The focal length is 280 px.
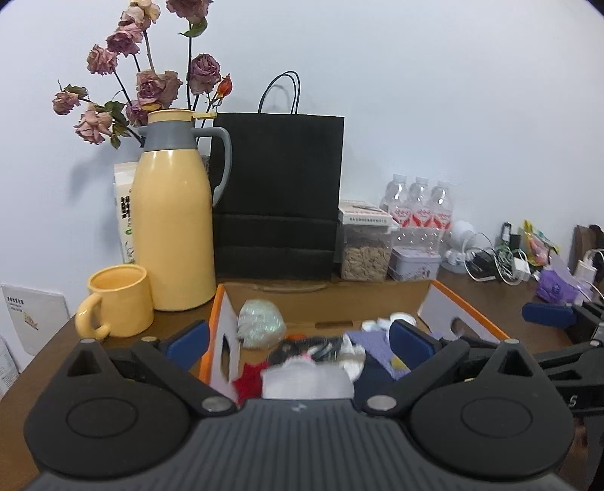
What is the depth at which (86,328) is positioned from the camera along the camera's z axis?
0.880ft

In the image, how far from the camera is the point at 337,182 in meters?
0.516

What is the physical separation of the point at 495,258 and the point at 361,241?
42.9cm

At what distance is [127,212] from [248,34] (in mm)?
476

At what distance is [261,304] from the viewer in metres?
0.353

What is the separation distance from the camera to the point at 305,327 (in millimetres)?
400

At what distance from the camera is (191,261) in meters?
0.410

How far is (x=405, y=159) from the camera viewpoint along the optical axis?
627 mm

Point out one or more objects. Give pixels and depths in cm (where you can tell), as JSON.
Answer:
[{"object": "box", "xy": [325, 293], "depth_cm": 39.1}, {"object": "crinkled clear bag", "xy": [261, 321]}, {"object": "red scrap", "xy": [249, 380], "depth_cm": 26.6}]

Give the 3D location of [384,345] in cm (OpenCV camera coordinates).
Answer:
(9.8, 10.8, 30.5)

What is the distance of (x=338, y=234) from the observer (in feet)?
1.862

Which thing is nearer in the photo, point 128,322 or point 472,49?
point 128,322

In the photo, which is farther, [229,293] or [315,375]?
[229,293]

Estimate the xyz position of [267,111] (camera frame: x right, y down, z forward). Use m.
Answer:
(-0.073, -0.312, 0.570)

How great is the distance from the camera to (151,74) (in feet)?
1.116

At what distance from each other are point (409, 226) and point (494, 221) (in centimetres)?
33.6

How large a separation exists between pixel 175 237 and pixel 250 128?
0.831 ft

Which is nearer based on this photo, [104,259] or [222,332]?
[222,332]
